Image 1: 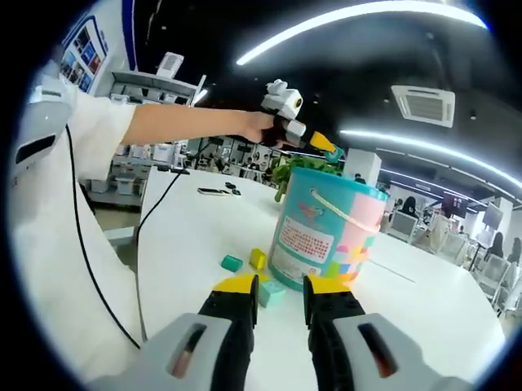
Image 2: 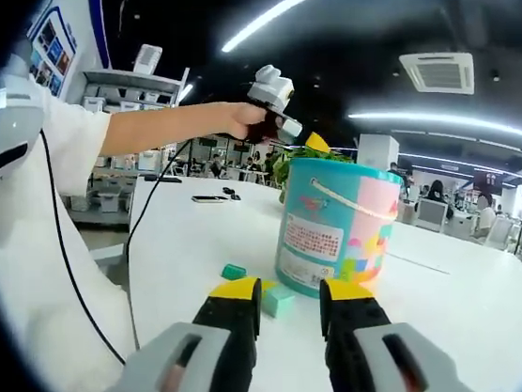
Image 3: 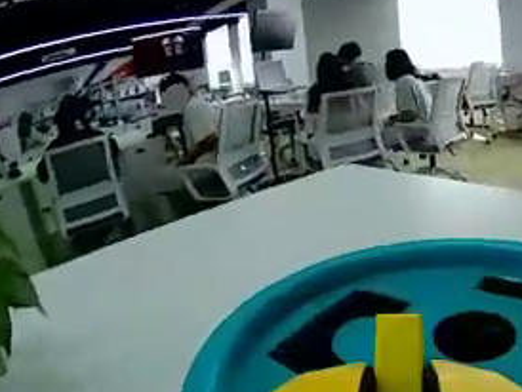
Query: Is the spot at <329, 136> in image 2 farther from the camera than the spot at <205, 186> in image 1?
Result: Yep.
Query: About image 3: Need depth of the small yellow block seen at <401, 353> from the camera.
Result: 4.3 inches.
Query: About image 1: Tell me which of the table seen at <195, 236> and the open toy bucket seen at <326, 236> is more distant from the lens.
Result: The table.
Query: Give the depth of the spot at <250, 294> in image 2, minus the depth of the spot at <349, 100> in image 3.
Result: -91.1 inches.
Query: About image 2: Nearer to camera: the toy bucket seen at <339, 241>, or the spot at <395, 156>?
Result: The toy bucket seen at <339, 241>.
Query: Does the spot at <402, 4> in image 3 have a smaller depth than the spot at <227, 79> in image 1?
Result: Nope.
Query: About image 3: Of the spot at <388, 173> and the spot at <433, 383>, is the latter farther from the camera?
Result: Nope.
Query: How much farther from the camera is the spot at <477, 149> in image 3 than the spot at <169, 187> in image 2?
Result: 106.4 inches.
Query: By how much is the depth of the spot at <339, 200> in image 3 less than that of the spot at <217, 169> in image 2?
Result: 219.2 inches.
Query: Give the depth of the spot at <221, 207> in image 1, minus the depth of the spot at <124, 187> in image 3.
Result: -83.1 inches.
